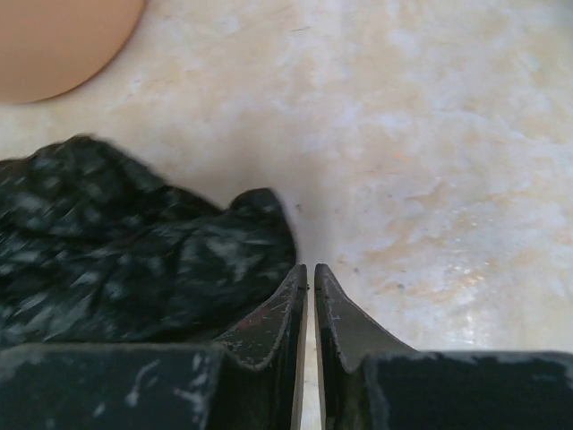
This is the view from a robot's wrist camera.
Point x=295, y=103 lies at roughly 27 cm from the camera.
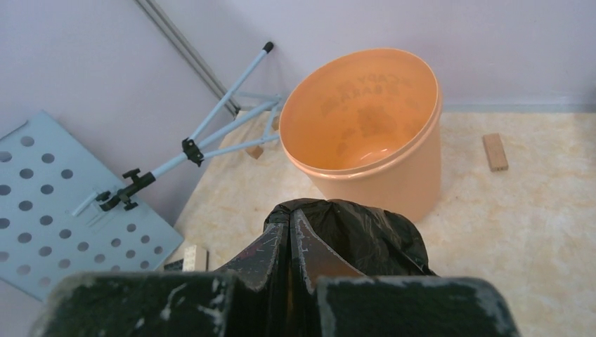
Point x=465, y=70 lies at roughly 59 cm from the camera.
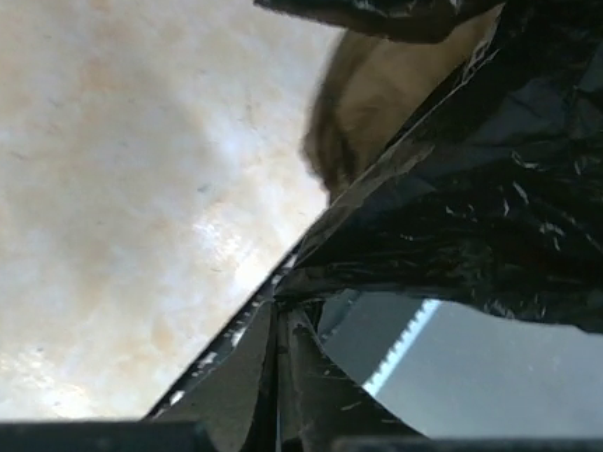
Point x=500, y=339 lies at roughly 55 cm from the camera.
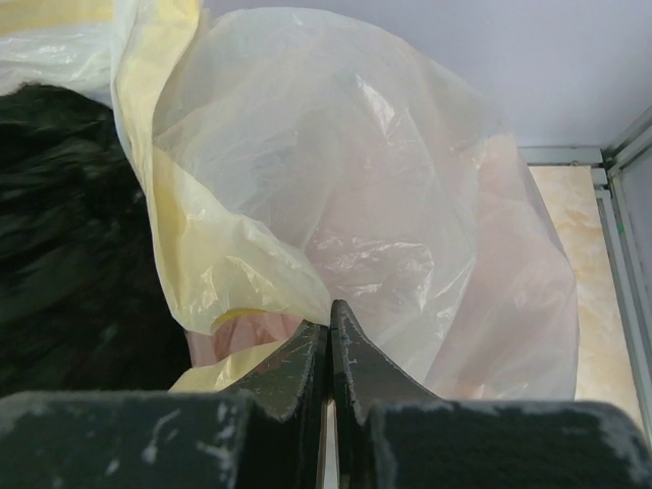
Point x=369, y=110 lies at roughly 23 cm from the camera.
